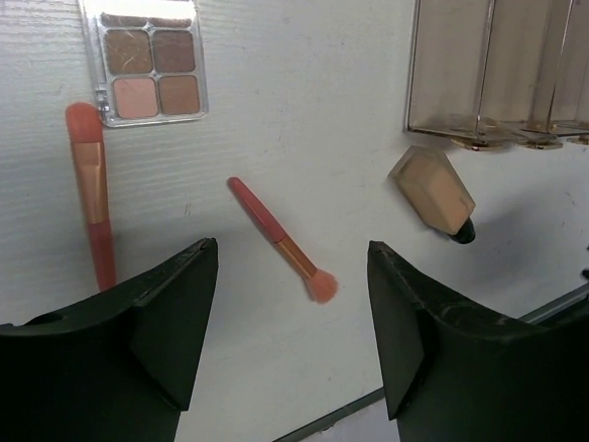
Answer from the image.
> Keeping the palette where it is, which way must the tan bottle be moved to reach it, right or left?
left
> From the camera's point of view, does the tan bottle need to move closer or farther to get to the palette?
closer
> For reaching the palette, does the tan bottle go up or down in the picture?
up
